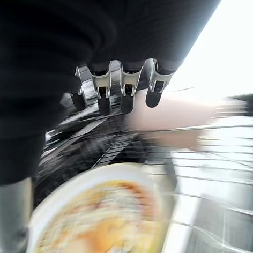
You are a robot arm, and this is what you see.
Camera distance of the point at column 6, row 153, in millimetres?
61 mm

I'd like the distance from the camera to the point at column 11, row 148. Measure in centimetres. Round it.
6 cm

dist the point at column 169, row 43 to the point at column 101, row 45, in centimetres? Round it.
3 cm

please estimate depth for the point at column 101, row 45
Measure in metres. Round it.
0.07 m

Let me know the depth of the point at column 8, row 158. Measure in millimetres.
63 mm

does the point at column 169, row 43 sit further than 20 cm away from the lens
no

